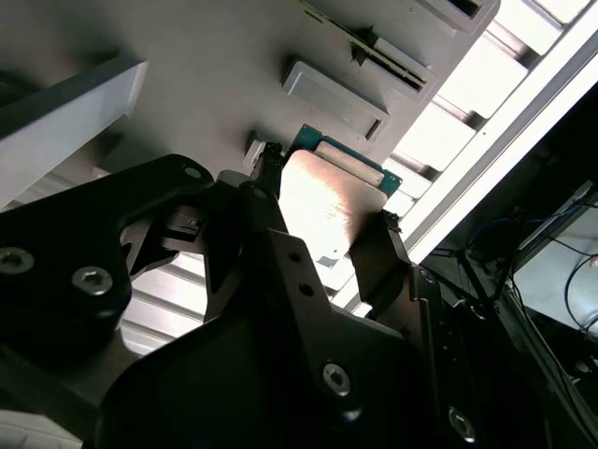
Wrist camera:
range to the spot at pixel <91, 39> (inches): 7
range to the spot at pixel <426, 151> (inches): 9
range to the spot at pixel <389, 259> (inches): 5
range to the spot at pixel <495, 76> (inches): 8
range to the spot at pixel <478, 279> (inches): 43
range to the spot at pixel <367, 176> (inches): 5
